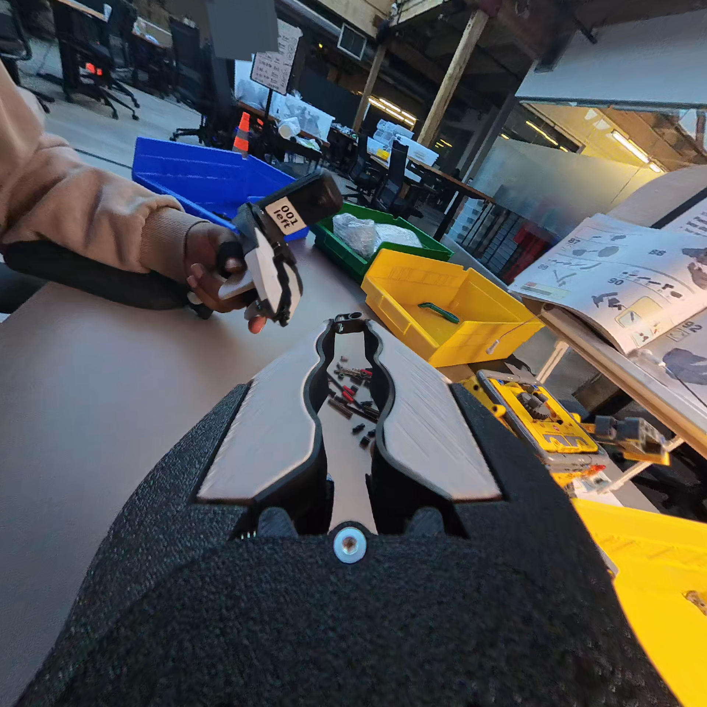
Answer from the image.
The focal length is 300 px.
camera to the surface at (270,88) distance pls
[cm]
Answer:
Around 184.2 cm
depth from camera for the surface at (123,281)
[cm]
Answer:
Around 33.4 cm
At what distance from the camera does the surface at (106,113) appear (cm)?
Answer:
Around 322.4 cm
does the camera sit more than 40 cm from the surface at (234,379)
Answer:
No
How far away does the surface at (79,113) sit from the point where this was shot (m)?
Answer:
Around 2.901 m
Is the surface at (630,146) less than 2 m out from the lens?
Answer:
No
